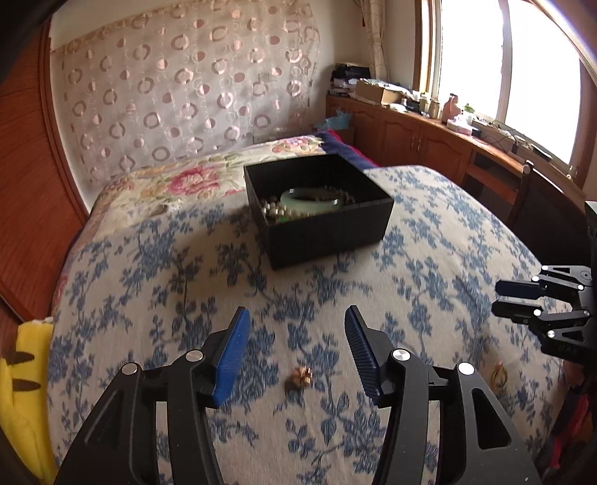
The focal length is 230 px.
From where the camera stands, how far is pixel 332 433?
0.386 ft

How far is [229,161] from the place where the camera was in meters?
1.117

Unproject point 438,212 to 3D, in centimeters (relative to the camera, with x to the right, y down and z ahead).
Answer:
(21.1, -6.3, 29.4)

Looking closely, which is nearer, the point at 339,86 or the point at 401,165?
the point at 401,165

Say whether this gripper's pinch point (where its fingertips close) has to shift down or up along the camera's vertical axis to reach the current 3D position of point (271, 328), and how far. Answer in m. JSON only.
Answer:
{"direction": "down", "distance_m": 0.025}

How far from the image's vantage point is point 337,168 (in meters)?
0.292

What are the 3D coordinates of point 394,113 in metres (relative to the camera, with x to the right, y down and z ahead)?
(0.676, -0.987, 1.288)

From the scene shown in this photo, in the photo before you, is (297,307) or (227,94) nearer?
(297,307)

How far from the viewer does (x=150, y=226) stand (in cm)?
27.2

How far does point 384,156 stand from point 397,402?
1808 millimetres

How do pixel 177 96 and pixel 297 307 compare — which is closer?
pixel 297 307

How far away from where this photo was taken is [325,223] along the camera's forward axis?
197 mm

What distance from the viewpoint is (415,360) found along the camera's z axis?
2.66 inches

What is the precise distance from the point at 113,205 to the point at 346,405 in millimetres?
1171

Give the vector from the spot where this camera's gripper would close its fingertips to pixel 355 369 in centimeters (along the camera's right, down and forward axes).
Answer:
(4.2, 5.1, 2.0)

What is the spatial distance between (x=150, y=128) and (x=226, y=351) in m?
2.074

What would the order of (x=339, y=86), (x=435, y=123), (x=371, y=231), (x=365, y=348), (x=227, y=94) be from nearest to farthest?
(x=365, y=348), (x=371, y=231), (x=435, y=123), (x=227, y=94), (x=339, y=86)

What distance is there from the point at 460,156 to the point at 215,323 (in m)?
1.416

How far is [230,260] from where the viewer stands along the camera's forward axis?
0.751ft

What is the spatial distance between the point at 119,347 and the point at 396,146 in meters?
1.753

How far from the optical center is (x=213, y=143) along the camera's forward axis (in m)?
1.762

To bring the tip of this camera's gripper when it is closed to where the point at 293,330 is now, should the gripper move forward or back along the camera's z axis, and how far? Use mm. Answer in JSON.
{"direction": "forward", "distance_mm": 45}

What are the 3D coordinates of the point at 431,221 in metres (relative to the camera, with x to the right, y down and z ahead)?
(0.184, -0.046, 0.277)

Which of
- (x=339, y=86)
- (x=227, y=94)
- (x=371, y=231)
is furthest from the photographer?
(x=339, y=86)

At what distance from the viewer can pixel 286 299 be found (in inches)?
7.74

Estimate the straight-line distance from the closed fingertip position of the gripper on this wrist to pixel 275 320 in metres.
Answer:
0.058

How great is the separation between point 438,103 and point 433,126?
36.9cm
